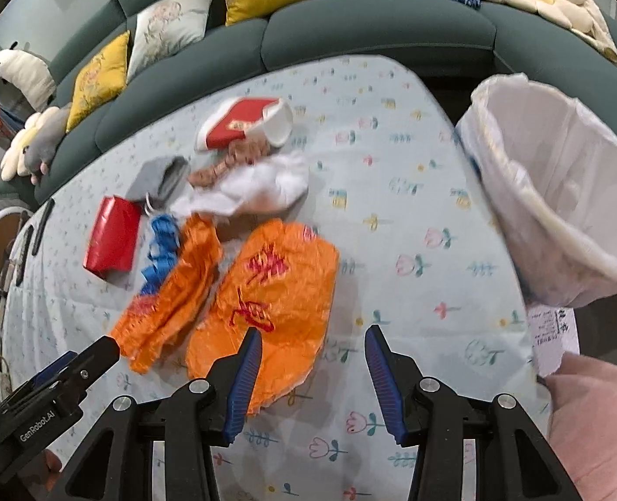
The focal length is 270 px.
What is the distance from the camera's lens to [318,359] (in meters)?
0.16

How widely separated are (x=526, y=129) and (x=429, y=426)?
37.8 centimetres

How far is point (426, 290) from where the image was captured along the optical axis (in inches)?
6.45

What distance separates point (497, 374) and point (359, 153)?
20.5cm

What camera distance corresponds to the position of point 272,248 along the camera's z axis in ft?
0.58

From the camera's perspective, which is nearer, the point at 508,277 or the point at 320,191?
the point at 508,277

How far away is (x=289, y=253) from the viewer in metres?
0.17

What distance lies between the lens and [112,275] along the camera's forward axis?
0.835 ft

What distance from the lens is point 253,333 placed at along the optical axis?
111 mm

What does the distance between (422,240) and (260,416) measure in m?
0.17

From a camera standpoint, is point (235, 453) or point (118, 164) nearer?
point (235, 453)

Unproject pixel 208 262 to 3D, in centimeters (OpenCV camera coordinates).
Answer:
(-7.4, 0.8, 19.1)

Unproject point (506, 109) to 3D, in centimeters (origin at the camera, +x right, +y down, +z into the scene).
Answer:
(22.9, -17.1, 22.2)

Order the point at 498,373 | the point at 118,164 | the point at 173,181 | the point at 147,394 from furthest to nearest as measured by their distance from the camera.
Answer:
the point at 118,164, the point at 173,181, the point at 147,394, the point at 498,373

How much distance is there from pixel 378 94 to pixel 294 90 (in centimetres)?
10.8

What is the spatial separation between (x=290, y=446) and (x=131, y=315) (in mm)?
159

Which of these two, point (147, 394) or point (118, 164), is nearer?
point (147, 394)

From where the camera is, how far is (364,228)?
0.20 meters

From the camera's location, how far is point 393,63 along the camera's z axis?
0.947 feet

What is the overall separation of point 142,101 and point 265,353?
92.0 cm

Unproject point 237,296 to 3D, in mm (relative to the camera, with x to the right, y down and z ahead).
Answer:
(-47, 30, 173)

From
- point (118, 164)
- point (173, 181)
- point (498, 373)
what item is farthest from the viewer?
point (118, 164)

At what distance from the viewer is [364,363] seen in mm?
156
